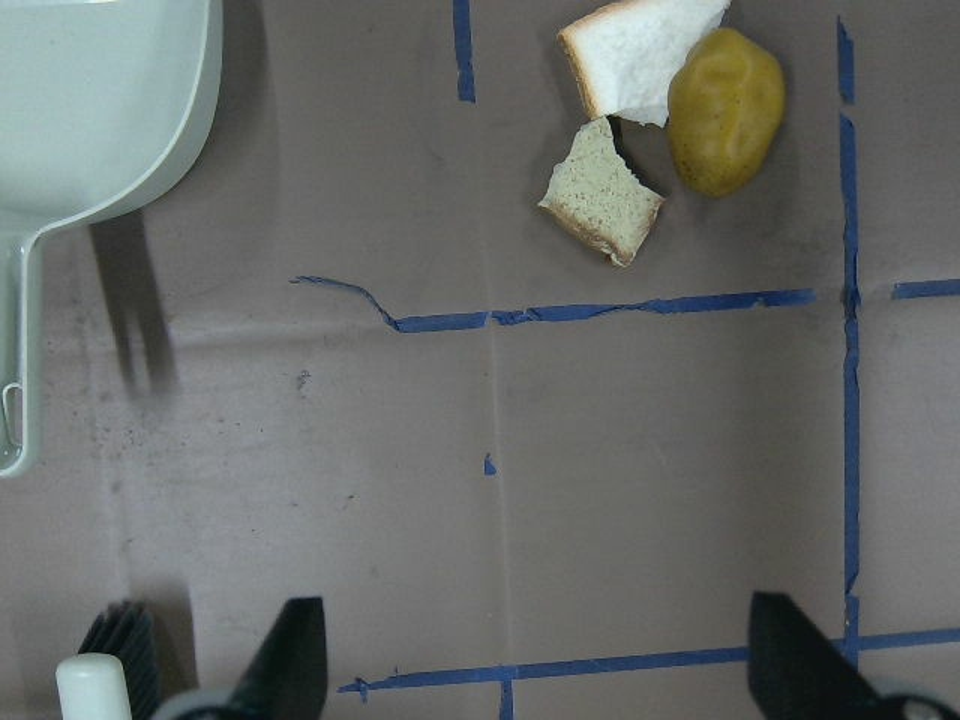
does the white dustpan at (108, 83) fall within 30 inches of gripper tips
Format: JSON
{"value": true}
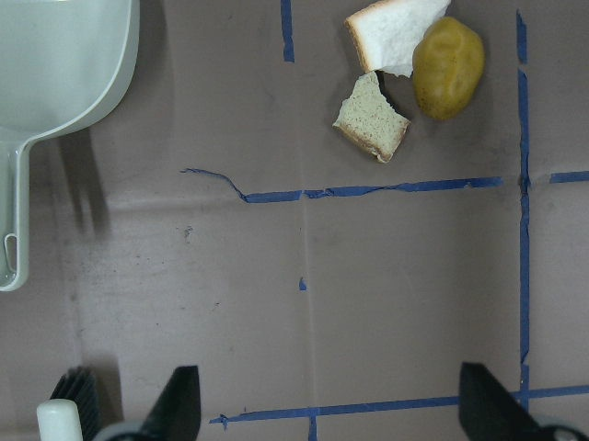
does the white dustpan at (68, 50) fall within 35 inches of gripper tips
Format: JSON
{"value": true}
